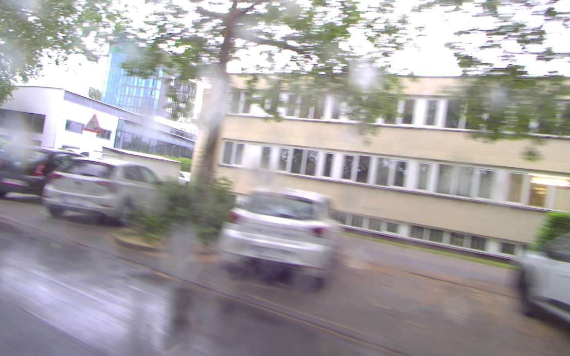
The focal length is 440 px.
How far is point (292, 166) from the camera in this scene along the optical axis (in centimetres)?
2469

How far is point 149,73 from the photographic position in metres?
15.5

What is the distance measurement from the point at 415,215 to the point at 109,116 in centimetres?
6104

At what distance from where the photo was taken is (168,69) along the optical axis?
14.2 meters

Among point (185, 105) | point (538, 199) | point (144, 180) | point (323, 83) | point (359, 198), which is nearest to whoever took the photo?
point (144, 180)

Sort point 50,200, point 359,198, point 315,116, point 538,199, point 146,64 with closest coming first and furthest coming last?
point 50,200 → point 146,64 → point 359,198 → point 538,199 → point 315,116

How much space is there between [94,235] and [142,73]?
6652mm

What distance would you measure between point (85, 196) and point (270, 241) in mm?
5252

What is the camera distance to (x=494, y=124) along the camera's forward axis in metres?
9.60

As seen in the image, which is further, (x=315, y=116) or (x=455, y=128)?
(x=315, y=116)

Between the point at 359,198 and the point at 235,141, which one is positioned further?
the point at 235,141

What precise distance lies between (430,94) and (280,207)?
48.0 ft

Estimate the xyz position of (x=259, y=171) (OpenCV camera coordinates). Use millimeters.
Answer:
(-1341, -322, 23720)

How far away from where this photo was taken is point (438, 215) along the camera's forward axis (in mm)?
18456

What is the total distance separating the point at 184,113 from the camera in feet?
49.0

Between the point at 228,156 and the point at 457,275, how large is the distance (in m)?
17.7

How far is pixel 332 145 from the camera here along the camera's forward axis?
21502mm

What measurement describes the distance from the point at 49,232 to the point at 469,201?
15246mm

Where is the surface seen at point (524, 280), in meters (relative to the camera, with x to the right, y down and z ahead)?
(3.94, 1.63, 6.92)

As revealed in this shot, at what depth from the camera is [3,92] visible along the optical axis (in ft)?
169

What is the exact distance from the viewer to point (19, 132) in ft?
202

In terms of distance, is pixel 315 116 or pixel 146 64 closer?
pixel 146 64

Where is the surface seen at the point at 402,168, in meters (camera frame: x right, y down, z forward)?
(6.45, -0.51, 23.64)
